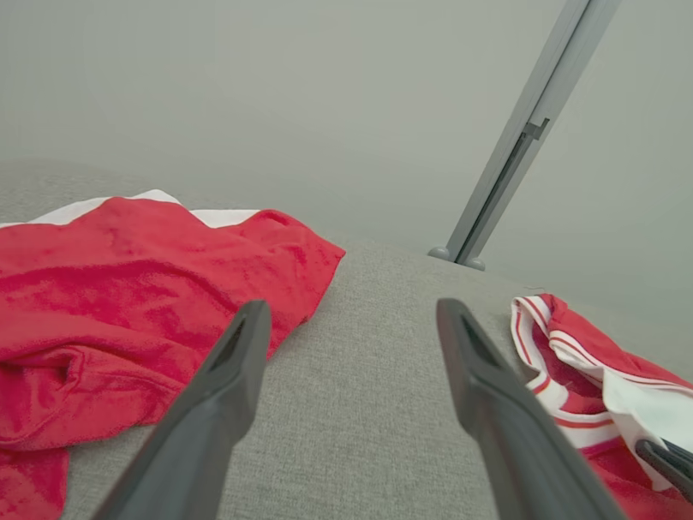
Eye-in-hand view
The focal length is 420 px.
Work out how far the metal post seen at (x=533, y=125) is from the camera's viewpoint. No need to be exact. 66 centimetres or so.
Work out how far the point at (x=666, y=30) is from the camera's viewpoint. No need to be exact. 58 centimetres or so.
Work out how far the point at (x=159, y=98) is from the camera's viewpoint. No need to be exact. 66 centimetres or so.
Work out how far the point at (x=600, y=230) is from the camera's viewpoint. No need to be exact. 73 centimetres or so.
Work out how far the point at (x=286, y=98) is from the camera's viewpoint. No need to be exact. 66 centimetres or so.
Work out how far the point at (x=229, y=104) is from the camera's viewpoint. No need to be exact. 66 centimetres or so.
